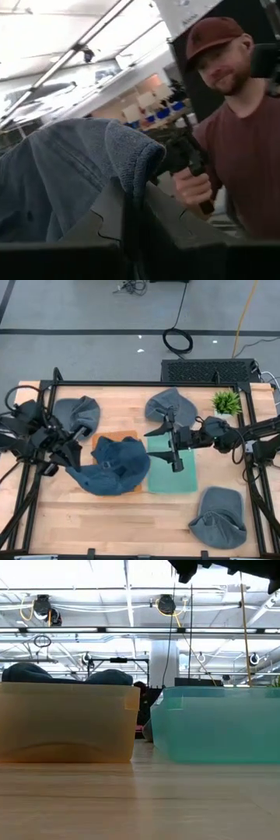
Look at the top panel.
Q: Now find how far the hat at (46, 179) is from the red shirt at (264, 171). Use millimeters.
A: 791 mm
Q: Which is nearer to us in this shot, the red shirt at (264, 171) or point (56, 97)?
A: the red shirt at (264, 171)
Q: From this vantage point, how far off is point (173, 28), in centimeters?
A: 286.8 cm
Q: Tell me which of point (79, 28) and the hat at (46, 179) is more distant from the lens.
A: point (79, 28)
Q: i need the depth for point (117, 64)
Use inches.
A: 235.9 in
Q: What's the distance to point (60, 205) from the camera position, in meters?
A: 0.149 m
